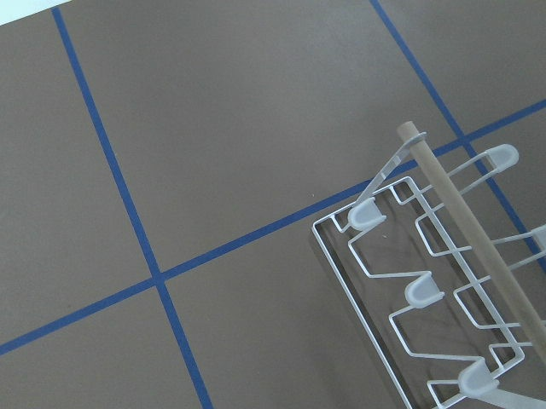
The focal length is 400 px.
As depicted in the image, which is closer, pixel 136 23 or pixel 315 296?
pixel 315 296

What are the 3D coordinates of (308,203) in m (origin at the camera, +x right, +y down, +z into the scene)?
(0.042, -0.003, 0.467)

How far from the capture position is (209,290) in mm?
438

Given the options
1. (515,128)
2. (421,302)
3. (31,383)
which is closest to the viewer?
(421,302)

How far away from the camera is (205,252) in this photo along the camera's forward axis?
17.69 inches

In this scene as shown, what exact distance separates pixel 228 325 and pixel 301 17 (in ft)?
1.345

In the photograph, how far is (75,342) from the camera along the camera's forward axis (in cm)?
42.2

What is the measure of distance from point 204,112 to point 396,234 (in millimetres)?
276

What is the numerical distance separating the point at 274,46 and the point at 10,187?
0.369 metres

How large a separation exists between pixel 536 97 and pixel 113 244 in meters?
0.558

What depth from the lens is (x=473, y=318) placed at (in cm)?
43.2

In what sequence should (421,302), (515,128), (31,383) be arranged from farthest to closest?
1. (515,128)
2. (31,383)
3. (421,302)

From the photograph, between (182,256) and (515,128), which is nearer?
(182,256)

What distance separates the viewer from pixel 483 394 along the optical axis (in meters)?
0.273

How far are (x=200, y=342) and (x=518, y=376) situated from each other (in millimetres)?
341

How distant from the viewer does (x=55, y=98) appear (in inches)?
19.56

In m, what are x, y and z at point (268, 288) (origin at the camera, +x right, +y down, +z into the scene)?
(-0.005, 0.092, 0.440)

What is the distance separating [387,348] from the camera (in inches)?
16.70

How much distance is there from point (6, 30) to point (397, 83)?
20.52 inches

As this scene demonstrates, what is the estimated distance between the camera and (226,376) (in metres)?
0.415

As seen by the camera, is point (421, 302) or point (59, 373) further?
point (59, 373)

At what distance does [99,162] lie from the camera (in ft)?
1.560

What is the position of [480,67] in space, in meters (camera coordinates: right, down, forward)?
(0.274, -0.183, 0.521)
